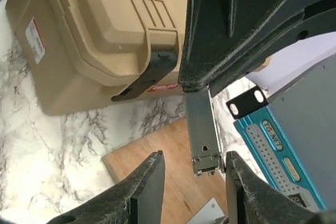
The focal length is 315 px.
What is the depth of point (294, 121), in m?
0.31
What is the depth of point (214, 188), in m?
0.64
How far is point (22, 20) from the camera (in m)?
0.46
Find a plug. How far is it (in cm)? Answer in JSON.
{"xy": [205, 134], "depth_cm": 14.5}
